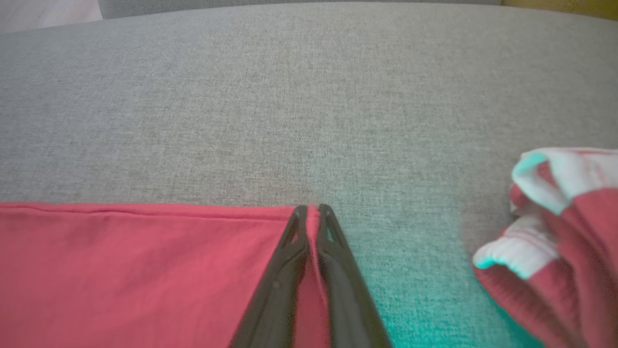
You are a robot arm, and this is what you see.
### What's the range from the camera to the spot at pixel <280, 42>? Tell me briefly.
I'd estimate 5.9 inches.

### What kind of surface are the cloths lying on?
A grey fabric surface, like a sofa seat

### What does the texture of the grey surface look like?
It has a fine, speckled woven texture.

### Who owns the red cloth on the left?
The photo can't show who owns it

### Check which of the spot at pixel <170, 311> and the spot at pixel <357, 111> is farther from the camera. Tell me briefly.
Farther: the spot at pixel <357, 111>

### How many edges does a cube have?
Twelve edges

